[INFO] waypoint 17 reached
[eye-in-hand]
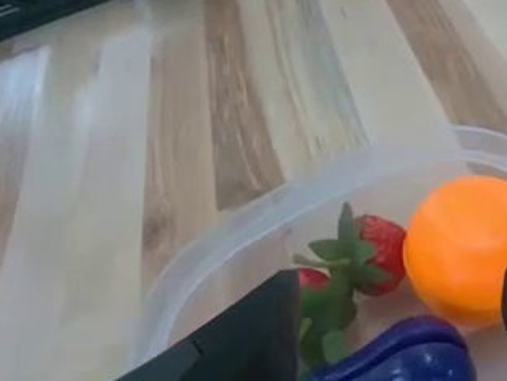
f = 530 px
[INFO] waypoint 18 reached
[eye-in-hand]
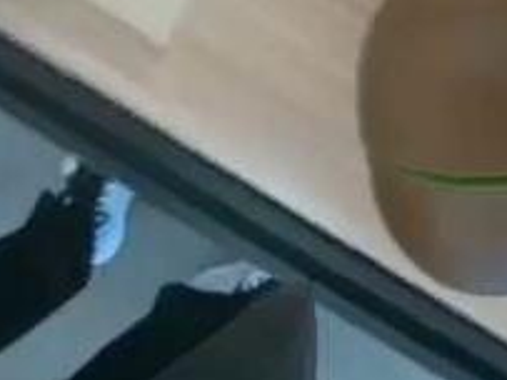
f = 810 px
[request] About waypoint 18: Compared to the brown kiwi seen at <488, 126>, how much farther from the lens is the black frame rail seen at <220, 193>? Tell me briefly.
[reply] Roughly 3.1 inches.
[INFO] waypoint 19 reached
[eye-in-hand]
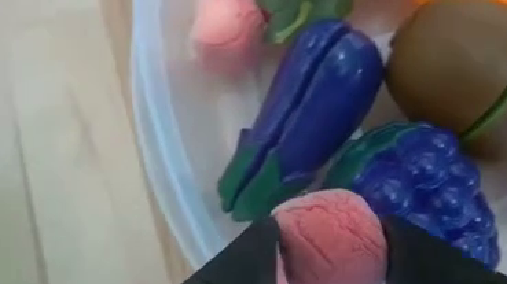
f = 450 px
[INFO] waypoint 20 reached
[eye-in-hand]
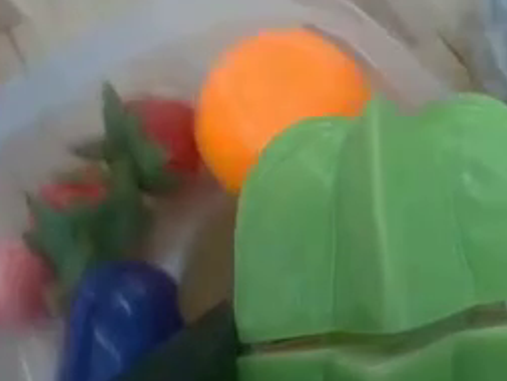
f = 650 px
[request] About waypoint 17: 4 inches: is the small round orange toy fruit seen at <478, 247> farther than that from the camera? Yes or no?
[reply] yes
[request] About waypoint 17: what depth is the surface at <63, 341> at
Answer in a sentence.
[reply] The camera is 10.8 inches from the surface at <63, 341>.
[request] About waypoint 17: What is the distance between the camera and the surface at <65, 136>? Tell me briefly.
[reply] Looks like 15.2 inches.
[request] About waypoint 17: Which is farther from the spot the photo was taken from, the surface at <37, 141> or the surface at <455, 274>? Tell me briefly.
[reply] Probably the surface at <37, 141>.
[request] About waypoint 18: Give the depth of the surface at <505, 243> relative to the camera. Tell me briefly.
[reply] Looks like 5.7 inches.
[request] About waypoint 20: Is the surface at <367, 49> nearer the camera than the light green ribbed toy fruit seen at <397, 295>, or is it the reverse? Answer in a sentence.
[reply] Pretty sure it's the light green ribbed toy fruit seen at <397, 295>.
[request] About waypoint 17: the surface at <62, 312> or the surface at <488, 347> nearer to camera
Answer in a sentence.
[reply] The closer one is the surface at <488, 347>.
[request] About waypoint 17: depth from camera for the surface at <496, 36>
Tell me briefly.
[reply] 11.4 inches, roughly.
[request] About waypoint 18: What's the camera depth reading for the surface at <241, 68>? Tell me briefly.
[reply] About 7.9 inches from the camera.
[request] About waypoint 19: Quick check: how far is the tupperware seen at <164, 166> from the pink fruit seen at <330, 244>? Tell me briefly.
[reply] ~3.9 inches
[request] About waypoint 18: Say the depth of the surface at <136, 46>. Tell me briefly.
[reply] 8.2 inches from the camera.
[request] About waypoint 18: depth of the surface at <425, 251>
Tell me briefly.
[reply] Roughly 6.1 inches from the viewpoint.
